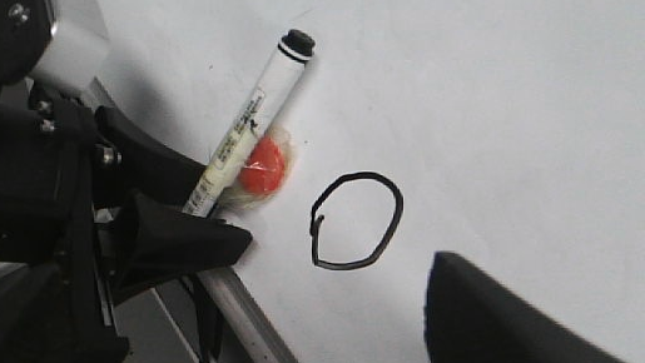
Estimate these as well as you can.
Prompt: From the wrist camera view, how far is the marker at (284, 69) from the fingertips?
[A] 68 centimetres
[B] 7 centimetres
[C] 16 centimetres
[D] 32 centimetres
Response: C

